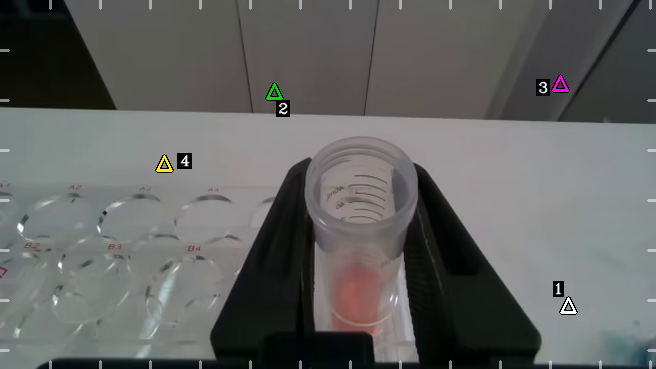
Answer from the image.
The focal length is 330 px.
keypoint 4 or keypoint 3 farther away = Keypoint 3
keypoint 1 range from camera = 200 millimetres
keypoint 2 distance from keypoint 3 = 846 millimetres
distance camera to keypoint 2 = 1096 millimetres
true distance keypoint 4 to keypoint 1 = 312 millimetres
